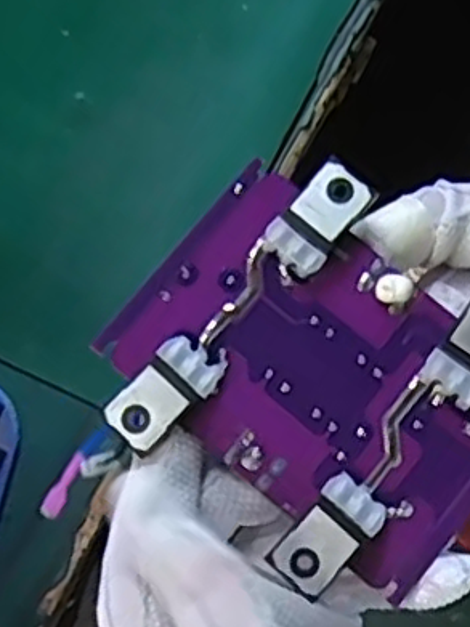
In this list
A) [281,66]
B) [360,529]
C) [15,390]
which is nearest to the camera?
[360,529]

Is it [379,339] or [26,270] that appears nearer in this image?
[379,339]

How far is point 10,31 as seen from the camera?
83.7cm

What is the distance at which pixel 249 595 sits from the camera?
19.8 centimetres

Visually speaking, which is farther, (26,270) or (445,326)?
(26,270)

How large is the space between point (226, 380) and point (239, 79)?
23.11 inches

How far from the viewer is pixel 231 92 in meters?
0.772

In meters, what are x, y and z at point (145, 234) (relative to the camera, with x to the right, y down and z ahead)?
(-0.071, -0.063, 0.740)

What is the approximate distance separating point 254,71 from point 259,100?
0.029 metres

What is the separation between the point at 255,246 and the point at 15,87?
0.633 metres

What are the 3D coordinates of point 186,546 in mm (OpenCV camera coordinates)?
(-10, 51, 202)

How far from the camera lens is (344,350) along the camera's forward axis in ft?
0.748

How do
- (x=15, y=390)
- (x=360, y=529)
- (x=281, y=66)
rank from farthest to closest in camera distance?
1. (x=281, y=66)
2. (x=15, y=390)
3. (x=360, y=529)

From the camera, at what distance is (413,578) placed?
8.64 inches

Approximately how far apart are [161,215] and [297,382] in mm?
532

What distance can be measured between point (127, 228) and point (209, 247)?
0.515 meters

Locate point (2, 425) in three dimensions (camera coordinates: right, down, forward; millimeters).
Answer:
(-170, 82, 688)

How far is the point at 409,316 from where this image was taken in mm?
227

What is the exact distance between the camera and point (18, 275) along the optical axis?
2.375 ft

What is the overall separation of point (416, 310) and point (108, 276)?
52.0cm

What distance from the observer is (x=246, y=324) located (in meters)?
0.231

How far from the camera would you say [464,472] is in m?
0.222

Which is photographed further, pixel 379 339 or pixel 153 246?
pixel 153 246
